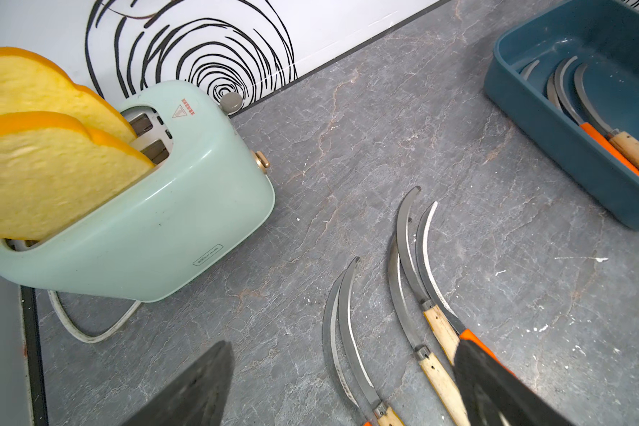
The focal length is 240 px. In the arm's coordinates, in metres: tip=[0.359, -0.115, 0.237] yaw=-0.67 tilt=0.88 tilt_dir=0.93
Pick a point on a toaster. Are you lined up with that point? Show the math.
Toaster: pixel (150, 203)
Spot straight below the gripper: (351, 332)
Offset right in the image ≈ -0.174 m
Offset up in the image ≈ 0.102 m
Image right, in the arm's axes = (cos(yaw), sin(yaw)) = (cos(-0.67), sin(-0.67)) = (0.784, -0.621)
Image up, in the arm's axes = (-sin(yaw), cos(yaw)) = (0.621, 0.784)
Move = offset right × image right + offset up × image up = -0.174 × (0.784, -0.621) + 0.102 × (0.621, 0.784) = (-0.073, 0.188) m
Goal = tip + move = (0.359, -0.115) + (-0.073, 0.188) = (0.286, 0.073) m
Length of the move = √((-0.073)² + 0.188²) = 0.202 m
Lined up (within 0.02 m)? 0.202 ≥ 0.02, so no
